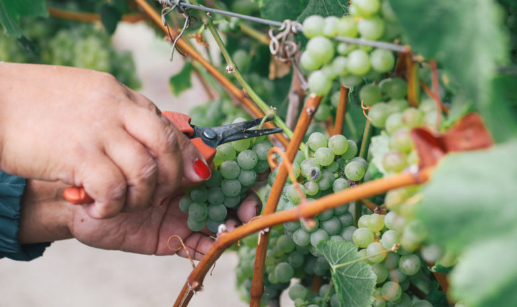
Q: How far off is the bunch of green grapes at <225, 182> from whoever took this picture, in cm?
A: The bunch of green grapes at <225, 182> sits about 51.9 cm away.
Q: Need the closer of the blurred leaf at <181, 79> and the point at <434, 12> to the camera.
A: Closer: the point at <434, 12>
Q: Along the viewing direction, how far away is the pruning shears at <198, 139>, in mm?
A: I'd estimate 510 mm.
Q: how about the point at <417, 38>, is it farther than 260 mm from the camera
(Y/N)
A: Y
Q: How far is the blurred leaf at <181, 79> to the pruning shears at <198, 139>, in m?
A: Roughly 0.357 m in a straight line.
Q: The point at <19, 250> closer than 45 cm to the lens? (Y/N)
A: N
